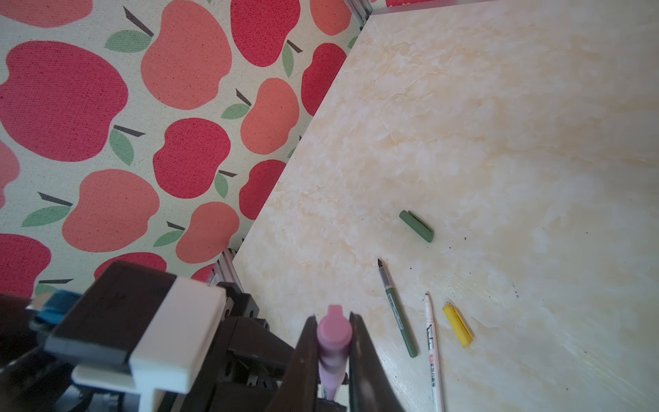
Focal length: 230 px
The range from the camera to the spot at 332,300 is 39.2 centimeters.
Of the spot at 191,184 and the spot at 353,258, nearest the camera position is the spot at 353,258.
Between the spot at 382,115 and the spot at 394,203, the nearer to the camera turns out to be the spot at 394,203.
